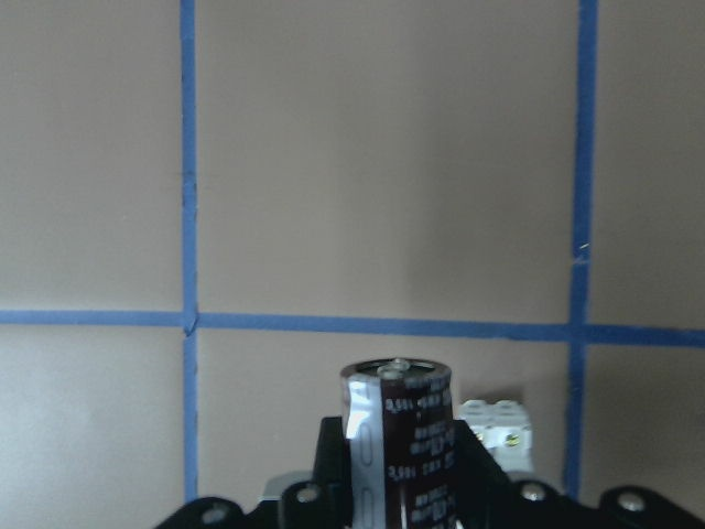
Of the pair the capacitor at <399, 441> and the point at <164, 223>, the one farther out is the point at <164, 223>.
Checking the point at <631, 473> against the point at <150, 507>, the one with less depth is the point at <631, 473>.
The estimated distance from the point at <457, 118> to the capacitor at <399, 441> is 217 mm.
Between the point at <123, 50> and the point at <530, 149>, the lens is nearest to the point at <530, 149>.
Looking through the camera, the point at <457, 118> is about 295 mm away.
distance from the point at <123, 50> to the point at <581, 74> is roughly 285 mm
The point at <530, 149> lies at a distance from the point at <631, 473> of about 190 mm.
The distance from the camera to the point at <581, 74> is 280 mm.
